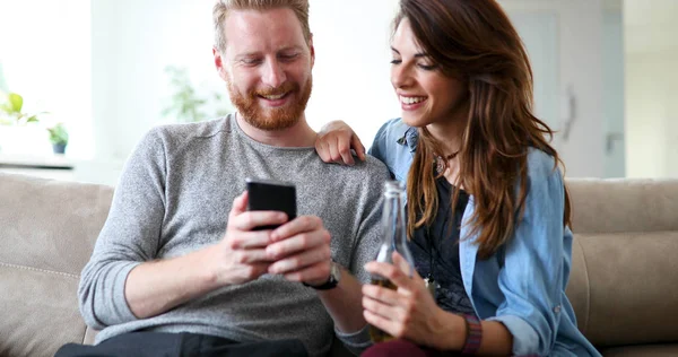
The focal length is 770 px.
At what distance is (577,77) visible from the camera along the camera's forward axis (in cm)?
588

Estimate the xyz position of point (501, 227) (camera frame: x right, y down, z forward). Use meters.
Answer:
(0.32, 0.10, 1.53)

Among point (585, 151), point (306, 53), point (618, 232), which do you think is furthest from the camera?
point (585, 151)

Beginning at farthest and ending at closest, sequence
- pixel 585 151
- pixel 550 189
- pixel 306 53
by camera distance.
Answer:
pixel 585 151 → pixel 306 53 → pixel 550 189

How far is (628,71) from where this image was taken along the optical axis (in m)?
5.84

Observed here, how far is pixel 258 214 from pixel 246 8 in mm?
758

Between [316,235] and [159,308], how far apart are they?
44 cm

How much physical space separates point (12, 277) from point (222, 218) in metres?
0.69

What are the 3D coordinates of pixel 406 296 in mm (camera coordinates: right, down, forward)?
(108, 189, 1231)

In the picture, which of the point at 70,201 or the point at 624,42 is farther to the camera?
the point at 624,42

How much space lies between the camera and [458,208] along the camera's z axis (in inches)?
65.9

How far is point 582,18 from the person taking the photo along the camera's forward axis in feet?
19.4

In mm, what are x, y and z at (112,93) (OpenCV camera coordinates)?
(-1833, -690, 6227)

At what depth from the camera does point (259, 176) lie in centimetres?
179

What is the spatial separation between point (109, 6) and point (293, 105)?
4704mm

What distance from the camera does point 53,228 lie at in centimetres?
206

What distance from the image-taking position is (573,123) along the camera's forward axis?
5.87 meters

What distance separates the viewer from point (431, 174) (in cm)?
173

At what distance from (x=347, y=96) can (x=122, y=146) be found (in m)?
1.90

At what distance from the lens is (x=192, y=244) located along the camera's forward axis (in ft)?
5.64

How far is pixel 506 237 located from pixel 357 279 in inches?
15.2

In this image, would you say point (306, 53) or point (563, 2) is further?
point (563, 2)
